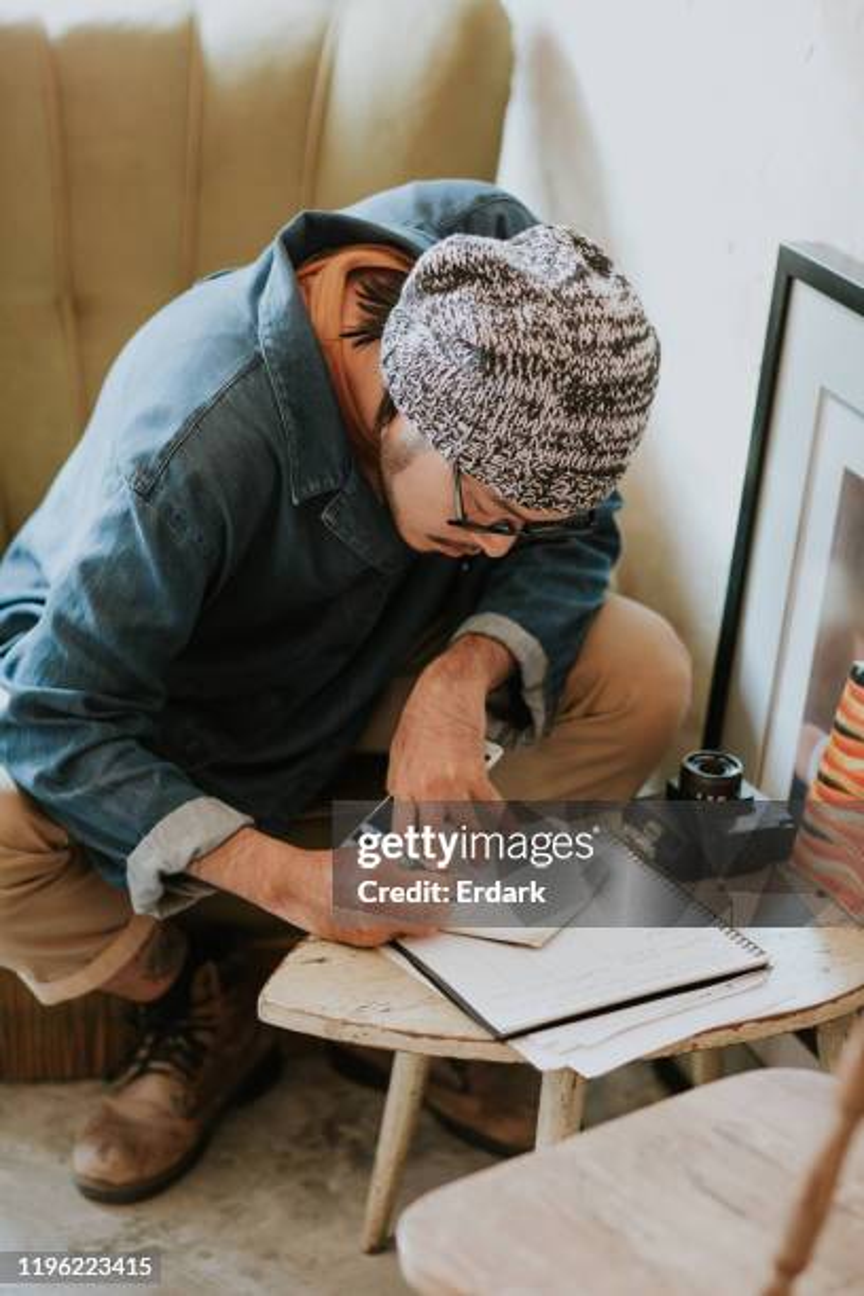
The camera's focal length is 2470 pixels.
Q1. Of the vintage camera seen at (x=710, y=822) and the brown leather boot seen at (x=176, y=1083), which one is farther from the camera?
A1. The brown leather boot

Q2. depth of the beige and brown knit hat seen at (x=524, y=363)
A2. Approx. 1.80 meters

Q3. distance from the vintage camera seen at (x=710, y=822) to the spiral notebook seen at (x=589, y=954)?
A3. Approx. 0.18 meters

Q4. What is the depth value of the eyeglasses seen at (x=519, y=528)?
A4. Approx. 1.93 meters

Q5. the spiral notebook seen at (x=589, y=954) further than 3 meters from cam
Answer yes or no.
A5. No

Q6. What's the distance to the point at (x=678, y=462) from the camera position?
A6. Approx. 2.40 meters

